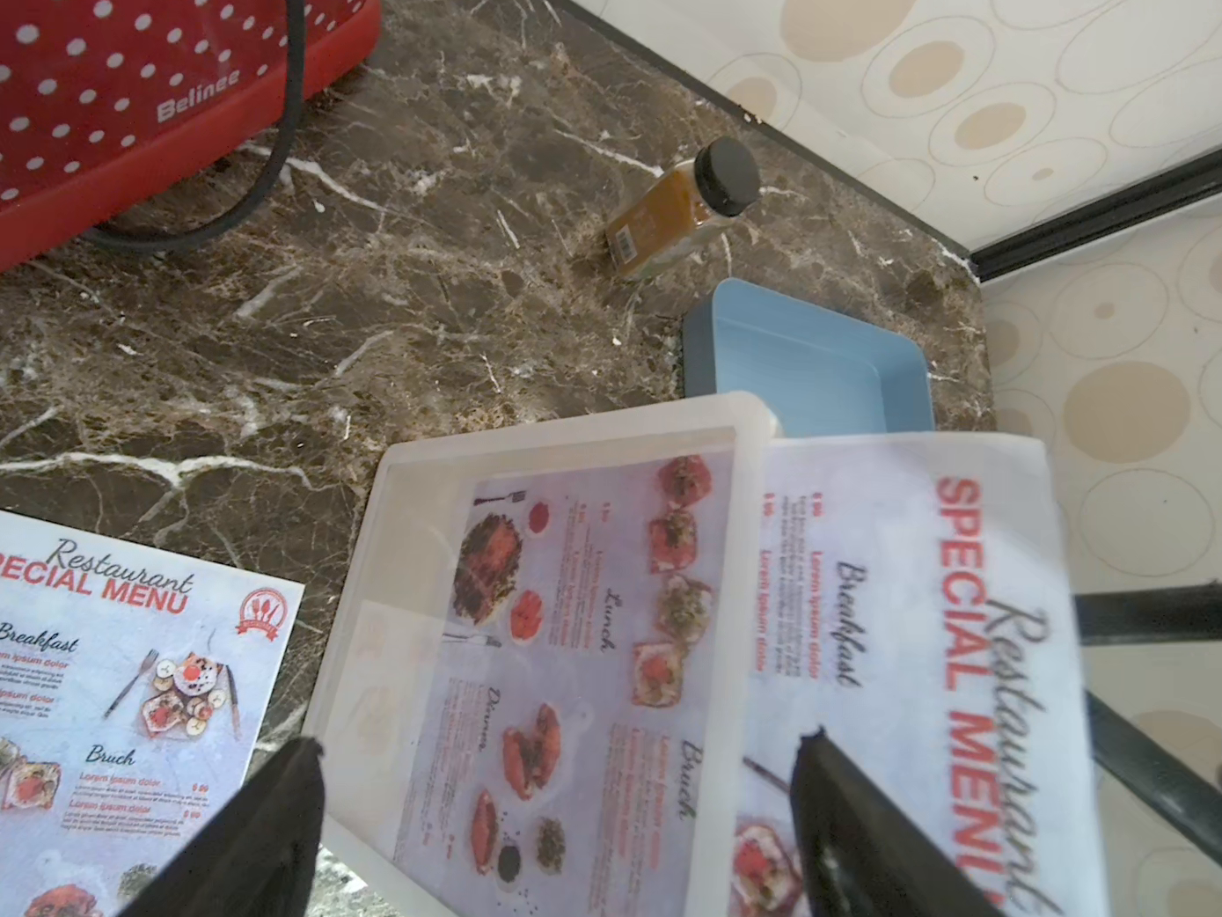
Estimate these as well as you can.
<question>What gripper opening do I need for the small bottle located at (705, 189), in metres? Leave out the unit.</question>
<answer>0.046</answer>
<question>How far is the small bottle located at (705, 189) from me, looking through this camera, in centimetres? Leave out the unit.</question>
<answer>35.4</answer>
